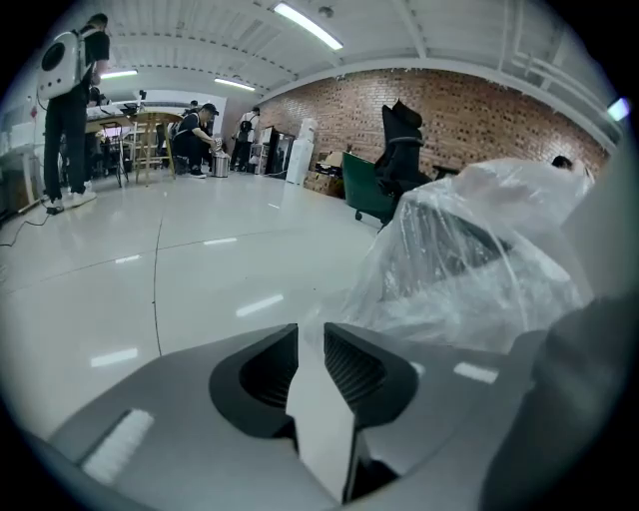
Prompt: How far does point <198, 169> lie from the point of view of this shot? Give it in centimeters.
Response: 154.2

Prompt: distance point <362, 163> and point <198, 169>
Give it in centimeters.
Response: 207.9

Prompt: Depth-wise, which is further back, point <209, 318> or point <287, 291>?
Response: point <287, 291>

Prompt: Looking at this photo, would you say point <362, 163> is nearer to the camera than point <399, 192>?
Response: no

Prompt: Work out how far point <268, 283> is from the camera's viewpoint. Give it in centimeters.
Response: 36.2

